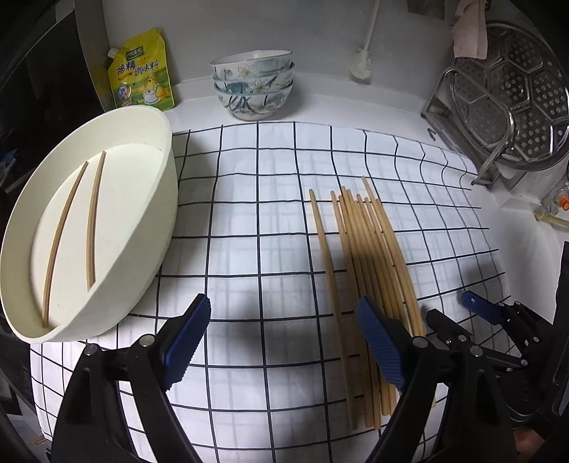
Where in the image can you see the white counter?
[512,249]

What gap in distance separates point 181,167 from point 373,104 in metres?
0.394

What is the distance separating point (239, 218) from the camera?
0.212 metres

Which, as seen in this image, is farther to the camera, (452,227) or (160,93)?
(160,93)

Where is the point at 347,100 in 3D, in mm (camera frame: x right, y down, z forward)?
(126, -277, 360)

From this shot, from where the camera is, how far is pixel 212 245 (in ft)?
0.644

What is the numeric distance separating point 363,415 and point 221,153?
0.315 metres

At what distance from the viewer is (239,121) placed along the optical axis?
29.5 cm

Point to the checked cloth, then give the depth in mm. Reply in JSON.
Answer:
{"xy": [249, 221], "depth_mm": 212}

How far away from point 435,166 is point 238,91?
303 mm

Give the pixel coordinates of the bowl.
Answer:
(71, 228)

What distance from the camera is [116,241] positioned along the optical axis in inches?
6.52

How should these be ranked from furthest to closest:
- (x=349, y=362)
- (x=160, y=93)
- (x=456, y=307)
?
(x=160, y=93), (x=456, y=307), (x=349, y=362)

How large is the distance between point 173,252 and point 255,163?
0.137m

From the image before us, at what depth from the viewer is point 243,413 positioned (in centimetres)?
13.0

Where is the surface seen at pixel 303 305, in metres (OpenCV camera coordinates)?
(0.016, 0.056, 0.178)

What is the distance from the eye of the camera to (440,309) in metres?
0.180

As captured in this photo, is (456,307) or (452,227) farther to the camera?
(452,227)

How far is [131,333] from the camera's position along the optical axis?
0.488 ft

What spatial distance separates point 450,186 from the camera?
26.8 centimetres
